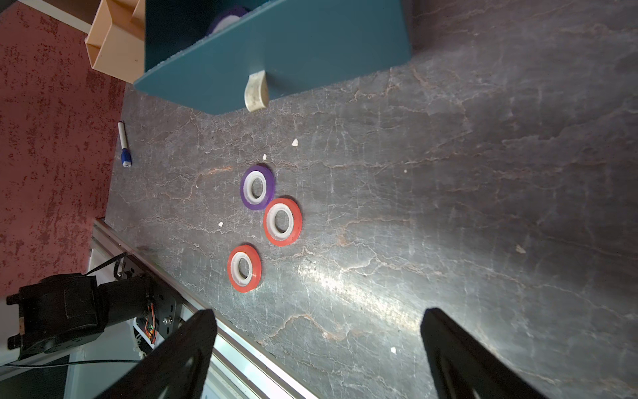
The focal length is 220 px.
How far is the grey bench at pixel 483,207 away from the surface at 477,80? 9.3 cm
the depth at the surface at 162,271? 39.2 cm
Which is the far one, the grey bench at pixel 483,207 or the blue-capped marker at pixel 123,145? The blue-capped marker
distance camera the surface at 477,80 17.7 cm
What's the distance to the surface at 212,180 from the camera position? 33.6 cm
